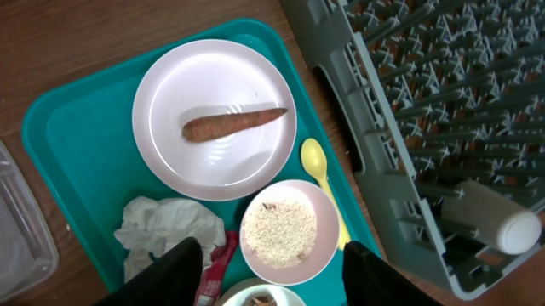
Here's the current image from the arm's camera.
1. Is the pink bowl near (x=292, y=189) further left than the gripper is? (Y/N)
N
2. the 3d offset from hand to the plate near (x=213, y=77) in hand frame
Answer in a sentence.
The move is 3 inches left, 0 inches up and 10 inches forward.
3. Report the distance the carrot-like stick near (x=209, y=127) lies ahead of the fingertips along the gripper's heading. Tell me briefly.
8 inches ahead.
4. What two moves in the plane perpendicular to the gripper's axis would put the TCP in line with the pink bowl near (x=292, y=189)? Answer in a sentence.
Aligning the claw with the pink bowl near (x=292, y=189) in the gripper's frame takes 1 inch right and 5 inches down.
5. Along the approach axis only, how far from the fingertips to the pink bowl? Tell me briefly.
8 inches ahead.
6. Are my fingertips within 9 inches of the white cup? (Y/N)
N
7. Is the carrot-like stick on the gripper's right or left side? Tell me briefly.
left
